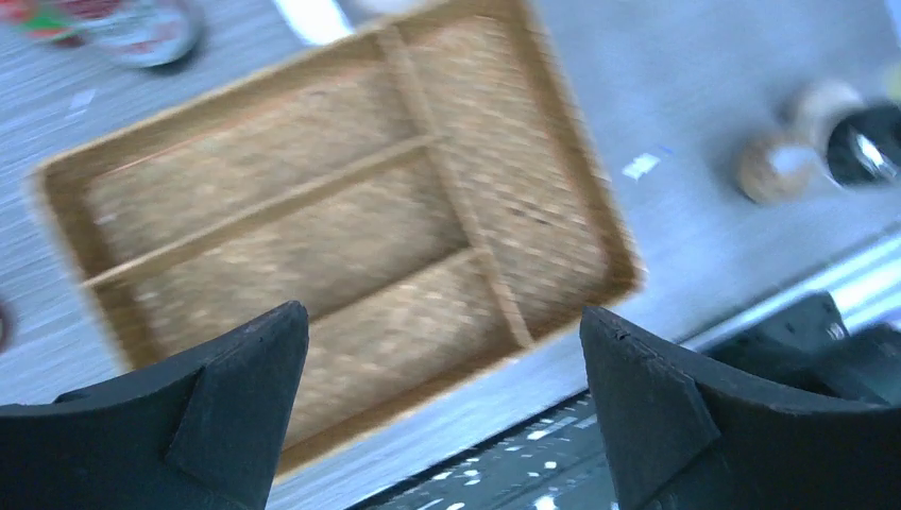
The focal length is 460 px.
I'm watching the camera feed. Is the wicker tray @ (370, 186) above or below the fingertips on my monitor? above
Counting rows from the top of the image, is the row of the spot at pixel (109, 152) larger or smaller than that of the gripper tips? smaller
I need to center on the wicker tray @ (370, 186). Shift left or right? left
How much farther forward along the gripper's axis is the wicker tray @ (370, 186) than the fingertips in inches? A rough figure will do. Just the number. 8
